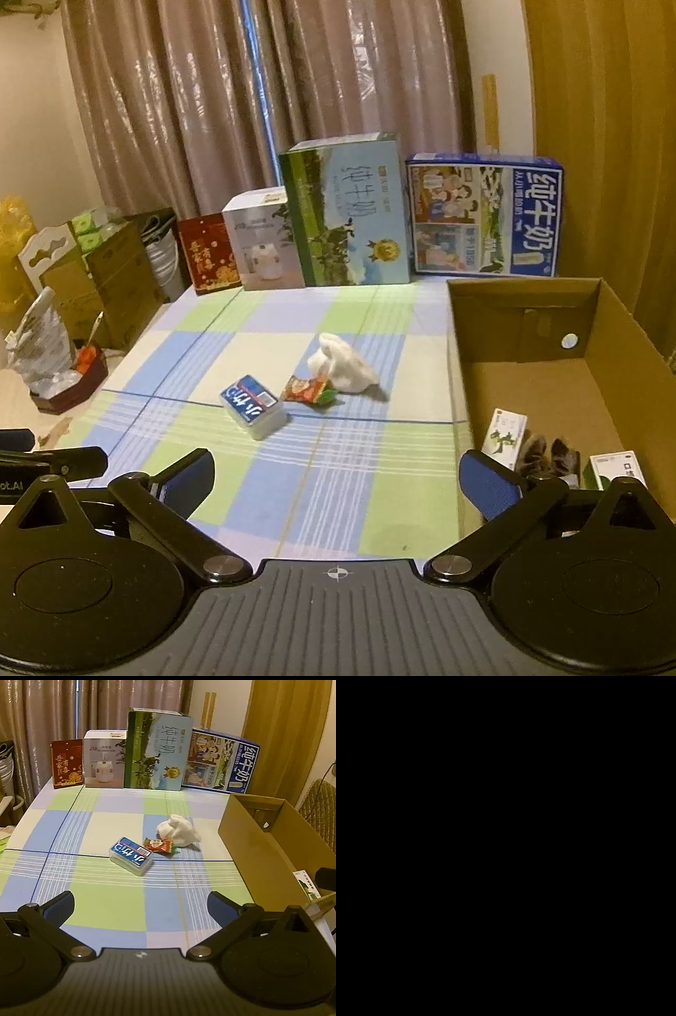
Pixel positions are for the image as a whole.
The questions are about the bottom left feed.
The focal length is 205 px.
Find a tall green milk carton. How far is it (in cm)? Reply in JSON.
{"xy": [159, 751], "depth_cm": 57.1}
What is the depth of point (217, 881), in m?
0.41
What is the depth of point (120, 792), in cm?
63.8
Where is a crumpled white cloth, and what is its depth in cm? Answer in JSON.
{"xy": [179, 830], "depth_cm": 44.1}
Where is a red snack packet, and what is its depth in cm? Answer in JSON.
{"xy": [158, 845], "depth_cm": 44.5}
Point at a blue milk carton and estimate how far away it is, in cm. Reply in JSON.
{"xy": [222, 764], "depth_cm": 63.9}
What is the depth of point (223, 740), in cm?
58.2
